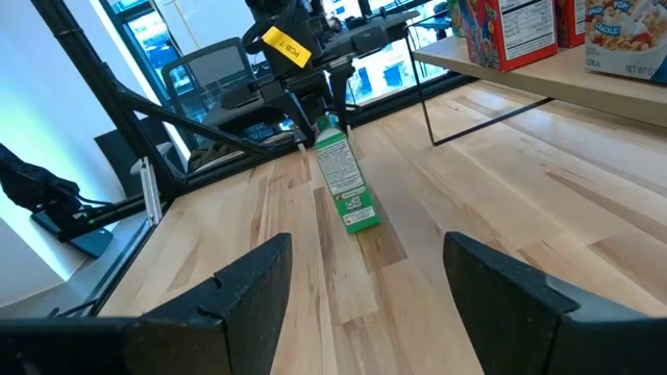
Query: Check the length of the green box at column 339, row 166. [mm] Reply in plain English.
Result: End to end, the green box at column 339, row 166 spans about 138 mm.
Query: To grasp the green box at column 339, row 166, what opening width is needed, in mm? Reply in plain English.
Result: The span of the green box at column 339, row 166 from edge to edge is 38 mm.
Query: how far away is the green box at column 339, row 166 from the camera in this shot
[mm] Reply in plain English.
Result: The range from the camera to the green box at column 339, row 166 is 362 mm.
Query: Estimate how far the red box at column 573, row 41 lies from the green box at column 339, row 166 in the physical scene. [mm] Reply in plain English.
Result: In the real scene, the green box at column 339, row 166 and the red box at column 573, row 41 are separated by 225 mm, point to point.
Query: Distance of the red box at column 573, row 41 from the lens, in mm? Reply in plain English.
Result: Along the camera's viewing axis, the red box at column 573, row 41 is 251 mm out.
